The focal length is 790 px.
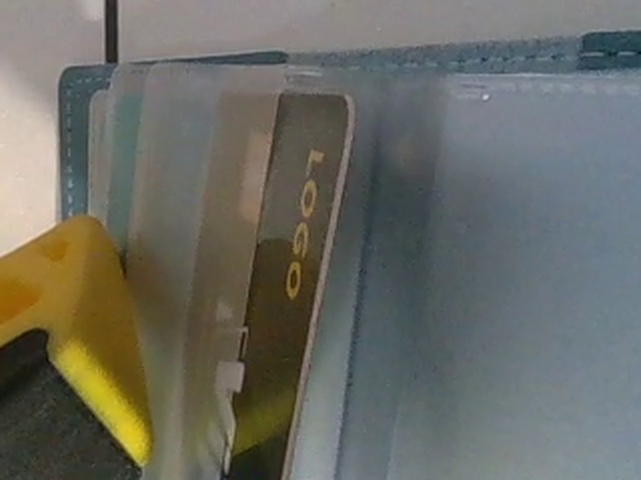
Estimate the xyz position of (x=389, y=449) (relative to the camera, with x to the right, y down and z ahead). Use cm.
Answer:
(1.0, 3.0, 11.5)

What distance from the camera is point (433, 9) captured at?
10.7cm

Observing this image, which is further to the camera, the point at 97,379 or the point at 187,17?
the point at 187,17

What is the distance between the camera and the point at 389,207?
11.1 centimetres

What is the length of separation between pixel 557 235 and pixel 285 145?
34mm

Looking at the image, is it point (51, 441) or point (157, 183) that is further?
point (157, 183)

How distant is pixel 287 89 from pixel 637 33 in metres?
0.04

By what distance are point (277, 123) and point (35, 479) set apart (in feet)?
0.19

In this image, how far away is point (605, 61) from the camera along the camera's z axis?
9.4 centimetres

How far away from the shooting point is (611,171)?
0.309ft

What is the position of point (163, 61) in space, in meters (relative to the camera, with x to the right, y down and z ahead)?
(-0.028, -0.031, 0.138)

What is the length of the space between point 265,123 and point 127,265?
45 mm

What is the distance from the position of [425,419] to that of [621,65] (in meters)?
0.05

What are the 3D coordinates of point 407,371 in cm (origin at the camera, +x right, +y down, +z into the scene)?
(1.2, 1.8, 11.2)

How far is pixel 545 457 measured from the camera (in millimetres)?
102

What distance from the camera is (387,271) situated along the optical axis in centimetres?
11.2

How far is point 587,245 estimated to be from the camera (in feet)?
0.32

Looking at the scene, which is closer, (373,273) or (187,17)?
(373,273)

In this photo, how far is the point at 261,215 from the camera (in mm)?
100

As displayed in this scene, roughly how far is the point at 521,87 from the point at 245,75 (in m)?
0.04

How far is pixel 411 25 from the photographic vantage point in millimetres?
109
